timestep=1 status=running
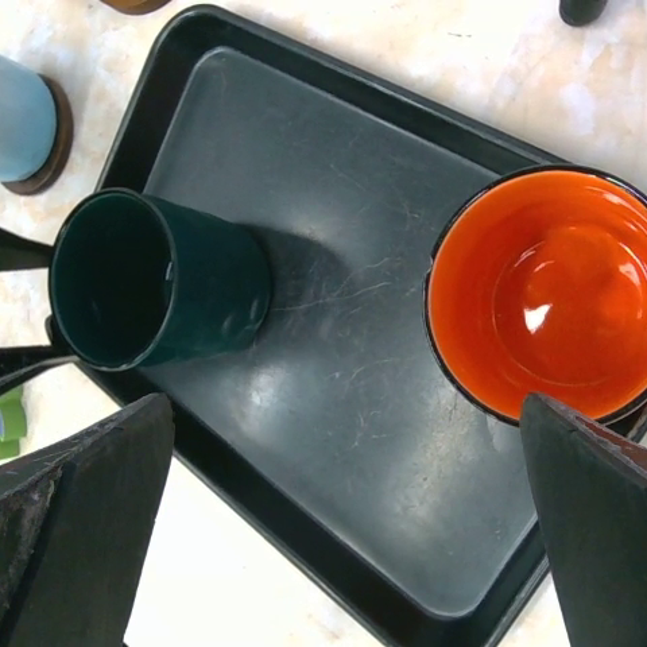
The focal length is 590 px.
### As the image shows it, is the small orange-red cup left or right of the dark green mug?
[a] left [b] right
b

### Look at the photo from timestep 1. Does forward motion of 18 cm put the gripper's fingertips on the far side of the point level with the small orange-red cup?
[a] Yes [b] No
a

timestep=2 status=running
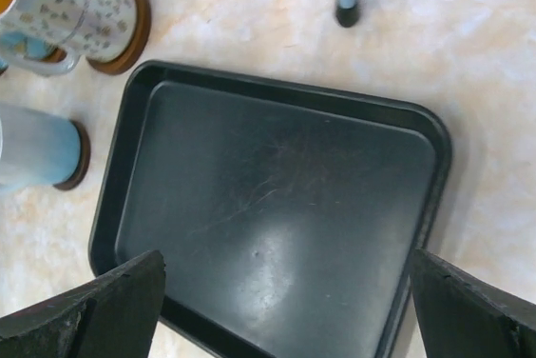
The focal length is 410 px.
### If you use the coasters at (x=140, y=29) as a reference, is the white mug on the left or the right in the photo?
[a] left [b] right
a

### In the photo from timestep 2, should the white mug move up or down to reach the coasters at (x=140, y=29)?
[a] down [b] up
b

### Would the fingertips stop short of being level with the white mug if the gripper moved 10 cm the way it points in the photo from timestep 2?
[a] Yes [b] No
a

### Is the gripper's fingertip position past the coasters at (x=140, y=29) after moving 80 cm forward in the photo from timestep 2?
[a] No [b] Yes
b

